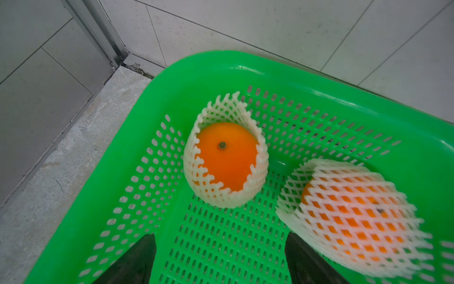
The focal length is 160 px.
Is the green basket near (221, 64) within 5 centimetres of the gripper's line of approach? Yes or no? -> no
